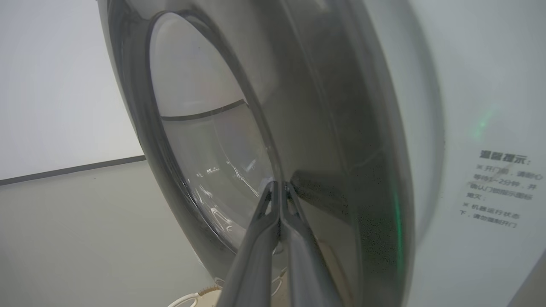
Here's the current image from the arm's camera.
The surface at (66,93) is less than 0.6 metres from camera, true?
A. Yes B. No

B.

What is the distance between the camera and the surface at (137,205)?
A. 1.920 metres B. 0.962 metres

B.

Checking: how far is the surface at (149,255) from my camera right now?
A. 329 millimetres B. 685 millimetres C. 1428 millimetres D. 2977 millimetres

B.

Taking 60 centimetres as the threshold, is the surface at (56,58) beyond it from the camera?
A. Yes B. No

A.

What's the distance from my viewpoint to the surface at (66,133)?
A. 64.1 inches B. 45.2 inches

B.

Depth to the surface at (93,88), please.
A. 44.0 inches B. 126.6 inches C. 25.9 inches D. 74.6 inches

A.

